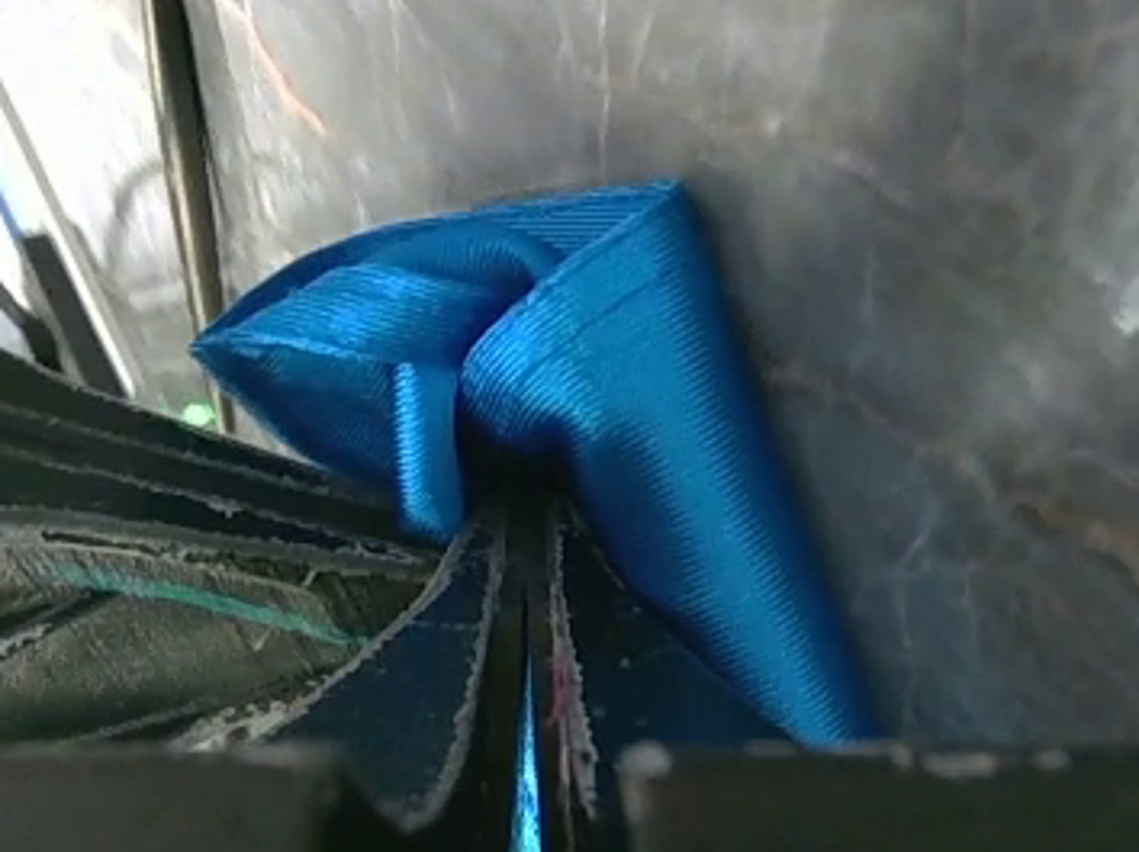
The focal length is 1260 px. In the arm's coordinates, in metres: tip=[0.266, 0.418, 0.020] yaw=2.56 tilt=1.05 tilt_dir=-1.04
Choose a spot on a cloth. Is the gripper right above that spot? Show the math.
Cloth: at (571, 358)
Going straight down, the gripper lands at: (531, 519)
Offset right in the picture ≈ 0.022 m
Offset up in the picture ≈ 0.034 m
Picture right, in the arm's axes = (cos(yaw), sin(yaw)) = (cos(2.56), sin(2.56)) = (-0.836, 0.549)
Picture up, in the arm's axes = (-sin(yaw), cos(yaw)) = (-0.549, -0.836)
Move = offset right · picture right + offset up · picture up = 0.022 · (-0.836, 0.549) + 0.034 · (-0.549, -0.836) = (-0.037, -0.016) m
Target = tip + move = (0.266, 0.418) + (-0.037, -0.016) = (0.229, 0.402) m
Distance to move = √((-0.037)² + (-0.016)²) = 0.040 m
Lined up (within 0.02 m)? 0.040 ≥ 0.02, so no
